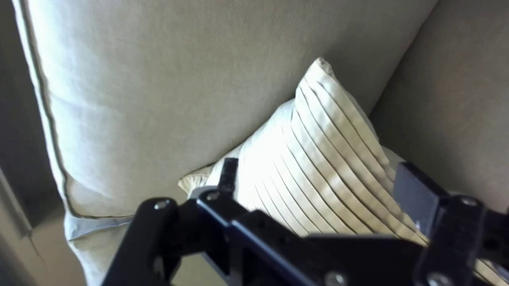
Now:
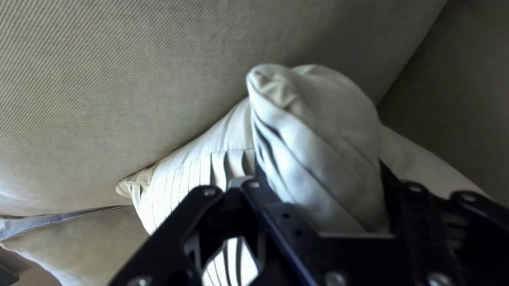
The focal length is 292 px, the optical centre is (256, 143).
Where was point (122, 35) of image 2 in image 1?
[215, 98]
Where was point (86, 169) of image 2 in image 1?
[166, 175]
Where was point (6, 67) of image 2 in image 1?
[154, 112]
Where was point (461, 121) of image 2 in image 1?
[403, 150]
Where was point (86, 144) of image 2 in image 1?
[174, 157]
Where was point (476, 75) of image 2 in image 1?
[408, 121]
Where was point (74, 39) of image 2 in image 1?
[192, 99]
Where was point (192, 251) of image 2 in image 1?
on the gripper
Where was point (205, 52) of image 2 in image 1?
[252, 106]
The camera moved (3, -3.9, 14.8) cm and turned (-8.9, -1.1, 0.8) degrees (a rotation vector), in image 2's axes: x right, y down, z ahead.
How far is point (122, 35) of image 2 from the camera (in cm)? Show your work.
Match in image 1: (215, 98)
Lens distortion: small
Corrected for the turn = (215, 98) rotated by (8.9, 1.1, -0.8) degrees = (218, 51)
Shift in x = 218 - 122 = 96 px
Pixels from centre = 218 - 256 = -38 px
Depth = (focal length * move right - pixels from centre * move ahead) / shift = (292 * 3 - (-38) * 14.8) / 96 = (876 - (-562.4)) / 96 = 1438.4 / 96 = 15.0 cm
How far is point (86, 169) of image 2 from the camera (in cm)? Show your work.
Match in image 1: (166, 175)
Lens distortion: small
Corrected for the turn = (166, 175) rotated by (8.9, 1.1, -0.8) degrees = (173, 131)
Shift in x = 173 - 86 = 87 px
Pixels from centre = 173 - 256 = -83 px
Depth = (focal length * move right - pixels from centre * move ahead) / shift = (292 * 3 - (-83) * 14.8) / 87 = (876 - (-1228.4)) / 87 = 2104.4 / 87 = 24.2 cm
